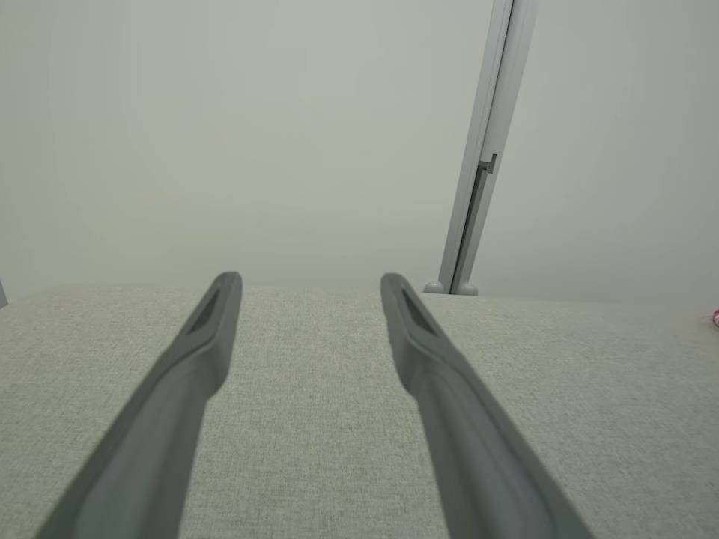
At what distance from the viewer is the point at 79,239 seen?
2.318ft

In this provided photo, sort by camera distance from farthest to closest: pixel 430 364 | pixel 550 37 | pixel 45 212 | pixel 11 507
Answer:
pixel 45 212 > pixel 550 37 > pixel 11 507 > pixel 430 364

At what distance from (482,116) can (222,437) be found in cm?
64.4

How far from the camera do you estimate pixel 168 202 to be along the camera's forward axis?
0.685 m

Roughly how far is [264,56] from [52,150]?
444mm

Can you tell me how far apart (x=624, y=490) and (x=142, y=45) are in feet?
2.646

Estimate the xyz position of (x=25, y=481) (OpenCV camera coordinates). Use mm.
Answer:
(-201, 129, 197)

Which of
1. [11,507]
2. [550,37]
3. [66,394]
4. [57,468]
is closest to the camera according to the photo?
[11,507]

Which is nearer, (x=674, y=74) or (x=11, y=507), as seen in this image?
(x=11, y=507)

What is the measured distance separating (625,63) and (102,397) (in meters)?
0.859

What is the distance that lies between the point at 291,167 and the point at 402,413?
0.519 m

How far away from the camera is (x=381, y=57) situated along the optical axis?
60.4cm

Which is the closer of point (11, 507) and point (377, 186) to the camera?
point (11, 507)

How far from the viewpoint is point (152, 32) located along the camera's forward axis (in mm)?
560

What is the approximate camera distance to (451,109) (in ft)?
2.128

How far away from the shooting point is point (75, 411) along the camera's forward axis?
0.246 m

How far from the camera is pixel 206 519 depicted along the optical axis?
197 millimetres

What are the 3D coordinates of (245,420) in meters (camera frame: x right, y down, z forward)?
(-0.081, 0.108, 0.257)

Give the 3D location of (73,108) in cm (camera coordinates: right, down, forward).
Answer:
(-51.5, -29.2, 59.7)

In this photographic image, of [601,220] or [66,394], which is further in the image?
[601,220]

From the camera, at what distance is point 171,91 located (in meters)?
0.600

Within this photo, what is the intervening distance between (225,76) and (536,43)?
520 millimetres

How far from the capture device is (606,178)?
717 mm
